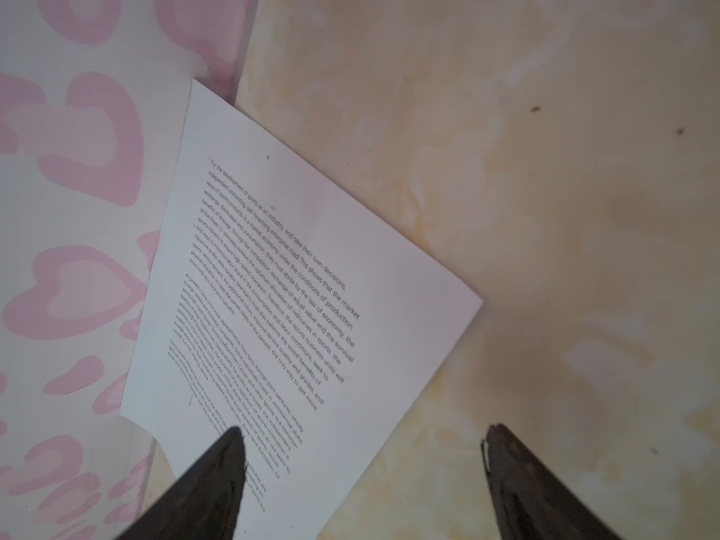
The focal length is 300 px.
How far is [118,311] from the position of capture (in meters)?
0.23

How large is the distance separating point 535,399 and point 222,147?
20.3cm

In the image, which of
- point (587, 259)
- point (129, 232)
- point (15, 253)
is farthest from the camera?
point (129, 232)

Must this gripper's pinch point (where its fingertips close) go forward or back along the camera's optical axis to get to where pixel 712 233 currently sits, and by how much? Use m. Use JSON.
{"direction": "back", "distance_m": 0.019}

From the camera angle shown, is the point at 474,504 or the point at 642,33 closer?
the point at 642,33

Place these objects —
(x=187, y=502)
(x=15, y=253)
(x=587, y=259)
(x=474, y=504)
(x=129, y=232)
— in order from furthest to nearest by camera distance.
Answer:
(x=129, y=232) > (x=15, y=253) > (x=474, y=504) > (x=587, y=259) > (x=187, y=502)

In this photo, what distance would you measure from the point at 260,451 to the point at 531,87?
0.23m

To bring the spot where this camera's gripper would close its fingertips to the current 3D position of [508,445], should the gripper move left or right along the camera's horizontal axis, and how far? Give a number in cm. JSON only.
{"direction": "right", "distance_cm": 4.0}

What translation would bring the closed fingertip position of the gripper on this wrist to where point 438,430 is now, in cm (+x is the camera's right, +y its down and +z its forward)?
(3.2, 1.1, 2.9)

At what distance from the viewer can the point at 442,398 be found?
0.12 meters

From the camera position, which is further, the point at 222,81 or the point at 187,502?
the point at 222,81

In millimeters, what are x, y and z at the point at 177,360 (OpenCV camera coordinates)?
(-152, 71, 254)

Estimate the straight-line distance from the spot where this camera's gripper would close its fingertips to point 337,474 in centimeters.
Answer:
8.2

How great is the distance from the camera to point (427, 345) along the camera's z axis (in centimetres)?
12.2

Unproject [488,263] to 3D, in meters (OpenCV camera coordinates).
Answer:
(0.046, -0.002, 0.107)

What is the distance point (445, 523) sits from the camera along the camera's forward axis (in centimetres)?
12.5

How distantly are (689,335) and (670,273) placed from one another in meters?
0.02

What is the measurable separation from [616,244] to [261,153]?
16.4 cm

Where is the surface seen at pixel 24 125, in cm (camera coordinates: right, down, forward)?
(-15.9, -6.4, 14.6)

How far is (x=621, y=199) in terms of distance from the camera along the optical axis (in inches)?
3.34

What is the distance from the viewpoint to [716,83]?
2.87 inches

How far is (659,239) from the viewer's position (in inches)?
3.19

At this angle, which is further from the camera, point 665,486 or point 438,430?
point 438,430

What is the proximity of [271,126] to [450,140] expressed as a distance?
0.10 m

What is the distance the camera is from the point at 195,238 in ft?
0.71

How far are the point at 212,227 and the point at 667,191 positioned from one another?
0.22 m

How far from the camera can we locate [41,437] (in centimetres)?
24.5
